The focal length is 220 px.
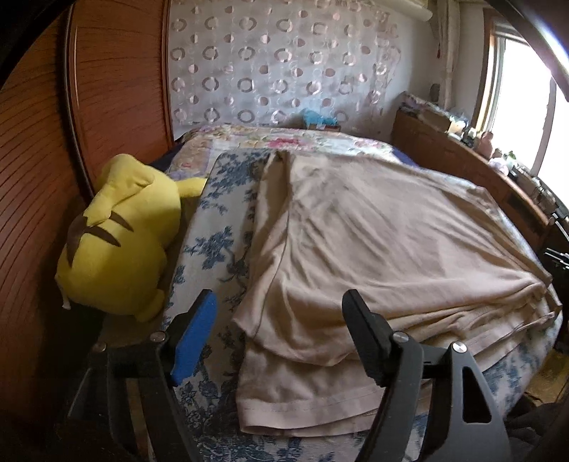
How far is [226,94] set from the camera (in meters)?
1.597

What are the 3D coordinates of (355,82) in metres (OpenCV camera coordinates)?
(0.719, -1.469, 1.573)

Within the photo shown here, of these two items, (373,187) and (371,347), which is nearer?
(371,347)

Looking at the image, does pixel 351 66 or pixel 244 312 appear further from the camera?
pixel 351 66

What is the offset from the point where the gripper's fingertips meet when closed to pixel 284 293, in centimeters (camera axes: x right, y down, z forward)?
(0.4, 0.2, 1.5)

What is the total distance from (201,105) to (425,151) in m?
2.050

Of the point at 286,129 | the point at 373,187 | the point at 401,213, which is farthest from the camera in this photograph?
the point at 286,129

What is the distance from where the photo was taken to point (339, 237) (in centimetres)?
20.6

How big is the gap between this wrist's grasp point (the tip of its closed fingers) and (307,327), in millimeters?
29

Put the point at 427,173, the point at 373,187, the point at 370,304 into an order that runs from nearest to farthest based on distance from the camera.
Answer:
the point at 370,304 → the point at 373,187 → the point at 427,173

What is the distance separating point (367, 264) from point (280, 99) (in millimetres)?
1979

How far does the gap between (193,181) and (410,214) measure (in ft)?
1.722

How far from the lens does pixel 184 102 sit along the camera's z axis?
1.582 m

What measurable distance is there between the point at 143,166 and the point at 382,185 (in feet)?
1.543

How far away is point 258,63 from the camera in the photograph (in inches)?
56.26

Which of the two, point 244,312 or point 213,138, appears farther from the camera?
point 213,138

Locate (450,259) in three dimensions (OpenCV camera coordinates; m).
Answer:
(0.202, 0.023, 0.200)

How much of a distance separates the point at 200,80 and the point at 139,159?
128.5 centimetres

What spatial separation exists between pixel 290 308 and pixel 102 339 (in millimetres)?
440

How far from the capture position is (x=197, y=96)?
5.142 feet

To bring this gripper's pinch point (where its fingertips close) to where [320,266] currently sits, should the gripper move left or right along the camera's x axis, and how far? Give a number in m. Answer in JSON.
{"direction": "right", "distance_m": 0.035}

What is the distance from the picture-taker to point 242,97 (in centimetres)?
163.3

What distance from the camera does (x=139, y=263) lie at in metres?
0.347

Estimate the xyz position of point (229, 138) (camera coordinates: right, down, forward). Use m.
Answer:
(-0.270, -0.565, 1.117)

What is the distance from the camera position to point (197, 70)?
4.563ft

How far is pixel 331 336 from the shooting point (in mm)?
128

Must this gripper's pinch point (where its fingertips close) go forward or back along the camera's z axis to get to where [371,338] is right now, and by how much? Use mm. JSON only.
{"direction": "back", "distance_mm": 56}
